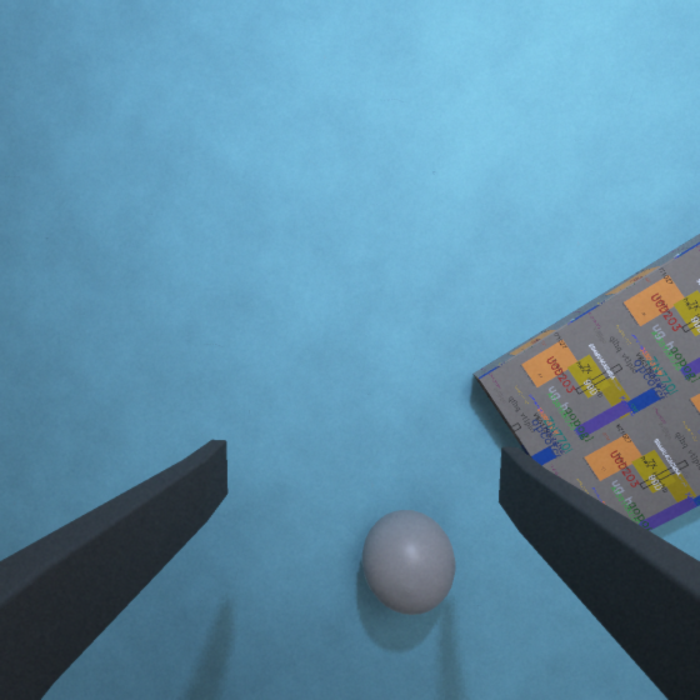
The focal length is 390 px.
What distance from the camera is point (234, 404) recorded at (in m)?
0.283

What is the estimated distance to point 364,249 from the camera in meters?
0.263

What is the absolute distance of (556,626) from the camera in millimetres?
257

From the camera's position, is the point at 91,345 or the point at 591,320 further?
the point at 91,345

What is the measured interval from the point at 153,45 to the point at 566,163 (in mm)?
295

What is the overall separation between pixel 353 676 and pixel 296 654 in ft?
0.142

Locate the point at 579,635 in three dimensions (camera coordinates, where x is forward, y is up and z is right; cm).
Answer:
(25.6, -18.7, 15.0)

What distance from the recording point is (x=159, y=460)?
0.294 metres

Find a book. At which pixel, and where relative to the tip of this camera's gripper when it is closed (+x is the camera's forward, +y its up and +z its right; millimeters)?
(615, 393), offset (73, 22, 148)

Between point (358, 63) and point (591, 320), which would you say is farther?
point (358, 63)

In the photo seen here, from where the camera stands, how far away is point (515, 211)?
0.813 feet

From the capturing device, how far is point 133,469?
0.298 metres

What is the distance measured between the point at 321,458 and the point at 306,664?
0.154 meters

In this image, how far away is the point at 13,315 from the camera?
306 millimetres

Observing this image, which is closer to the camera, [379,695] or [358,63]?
[358,63]

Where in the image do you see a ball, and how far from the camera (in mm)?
(408, 561), 215 mm

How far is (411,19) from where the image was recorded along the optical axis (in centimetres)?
25.1

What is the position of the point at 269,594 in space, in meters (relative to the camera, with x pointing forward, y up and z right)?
(0.286, -0.180, -0.059)

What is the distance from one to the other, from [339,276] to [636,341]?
0.595 ft
